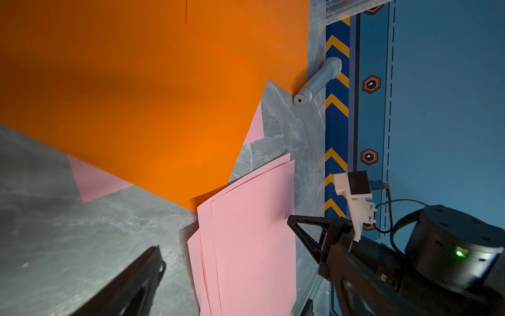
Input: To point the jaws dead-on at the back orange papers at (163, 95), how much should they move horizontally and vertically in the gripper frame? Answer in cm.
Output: 6.9 cm left, then 6.3 cm up
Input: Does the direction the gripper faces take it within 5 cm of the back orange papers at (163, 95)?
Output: Nope
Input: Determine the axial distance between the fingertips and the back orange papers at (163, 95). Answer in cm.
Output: 8.9 cm
